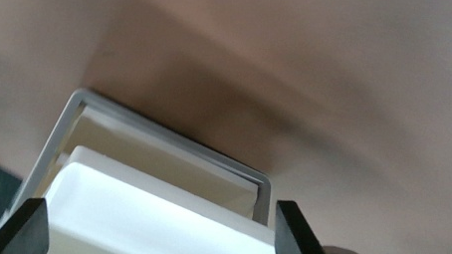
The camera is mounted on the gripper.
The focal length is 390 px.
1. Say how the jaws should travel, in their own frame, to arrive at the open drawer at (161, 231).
0.3 inches to the left, 2.5 inches down, 4.4 inches forward
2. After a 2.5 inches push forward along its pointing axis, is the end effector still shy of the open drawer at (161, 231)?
yes
